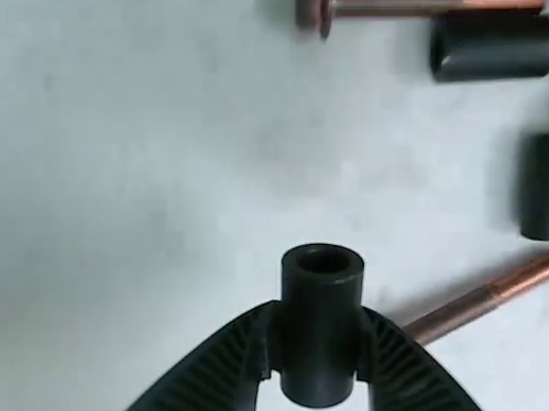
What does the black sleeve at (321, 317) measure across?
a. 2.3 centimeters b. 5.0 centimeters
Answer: a
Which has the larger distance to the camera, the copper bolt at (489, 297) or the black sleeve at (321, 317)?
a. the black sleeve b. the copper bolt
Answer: b
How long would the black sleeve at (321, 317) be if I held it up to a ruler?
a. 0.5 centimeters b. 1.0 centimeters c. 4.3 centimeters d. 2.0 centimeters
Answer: c
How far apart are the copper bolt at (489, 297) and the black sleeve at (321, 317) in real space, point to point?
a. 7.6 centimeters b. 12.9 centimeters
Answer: a
